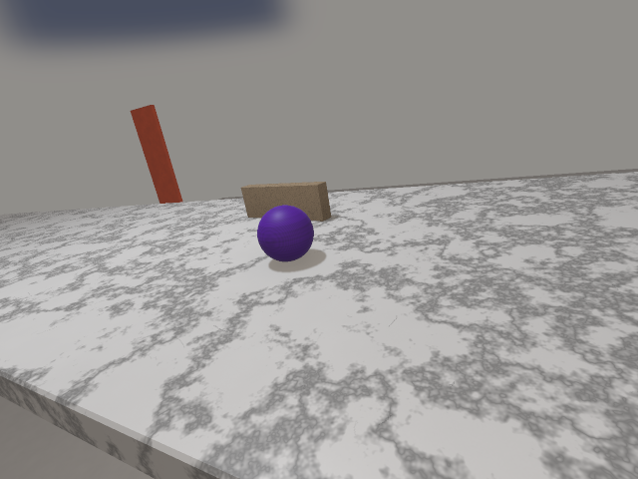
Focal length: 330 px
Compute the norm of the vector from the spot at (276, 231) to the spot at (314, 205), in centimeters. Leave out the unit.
16.1
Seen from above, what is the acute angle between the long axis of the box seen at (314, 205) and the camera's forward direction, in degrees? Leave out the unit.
49
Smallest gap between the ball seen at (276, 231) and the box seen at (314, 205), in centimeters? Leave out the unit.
10.2
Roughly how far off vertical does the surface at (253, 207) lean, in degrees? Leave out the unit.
0
